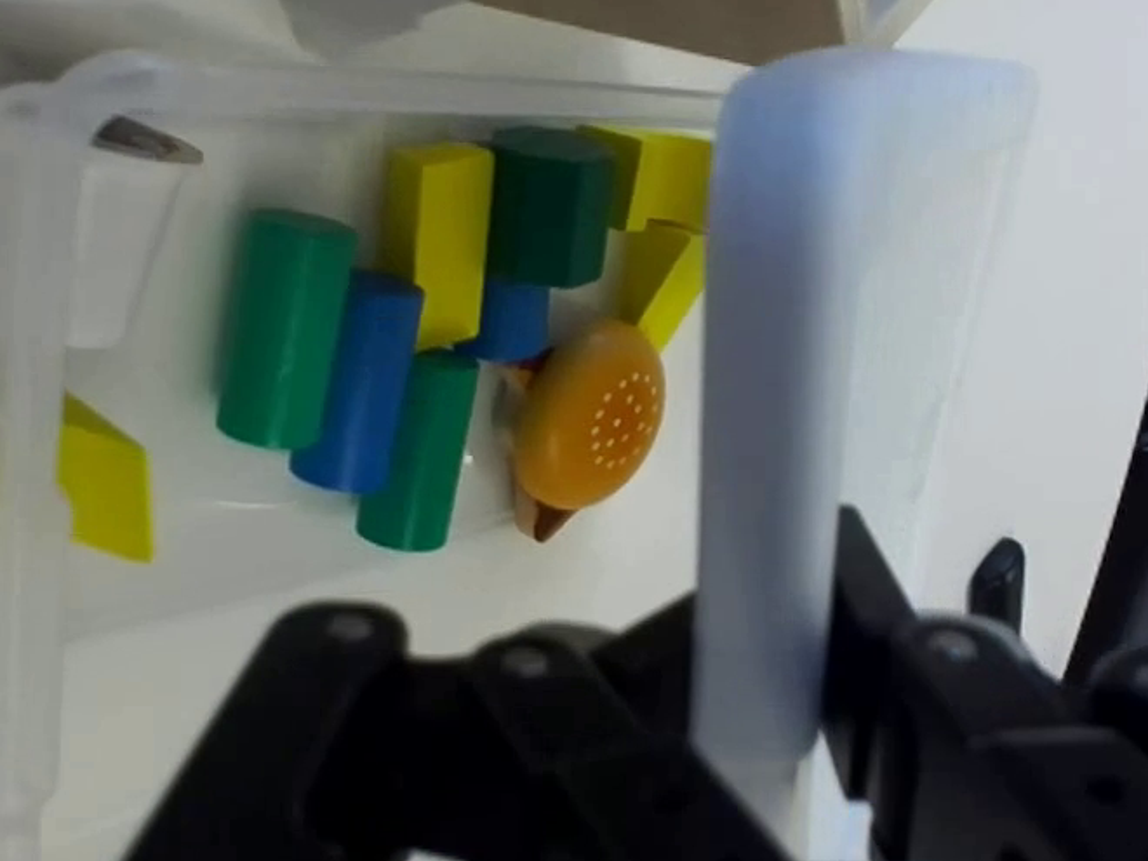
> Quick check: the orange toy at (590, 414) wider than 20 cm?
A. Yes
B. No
B. No
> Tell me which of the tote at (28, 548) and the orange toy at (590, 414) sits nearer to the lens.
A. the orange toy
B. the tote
B. the tote
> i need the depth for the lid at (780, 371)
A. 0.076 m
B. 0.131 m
B. 0.131 m
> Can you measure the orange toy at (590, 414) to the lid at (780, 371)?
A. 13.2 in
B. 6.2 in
A. 13.2 in
